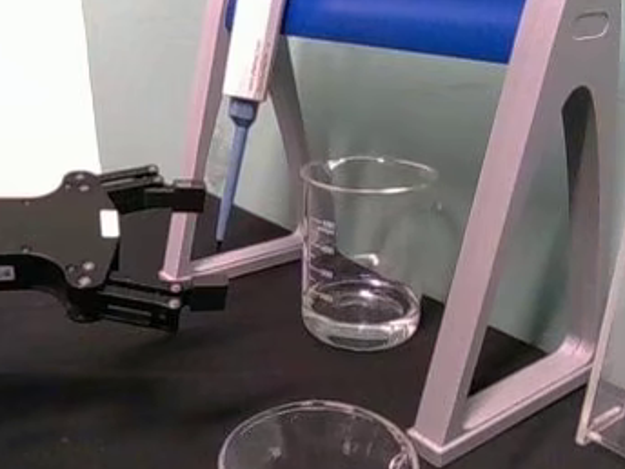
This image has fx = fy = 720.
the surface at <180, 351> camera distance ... 0.49 m
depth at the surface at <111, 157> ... 1.08 m
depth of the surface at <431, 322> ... 0.55 m
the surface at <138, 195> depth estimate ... 0.39 m
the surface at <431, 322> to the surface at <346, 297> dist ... 0.09 m
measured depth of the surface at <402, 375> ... 0.47 m
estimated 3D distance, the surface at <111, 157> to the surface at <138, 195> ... 0.72 m
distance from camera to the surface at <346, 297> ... 0.50 m
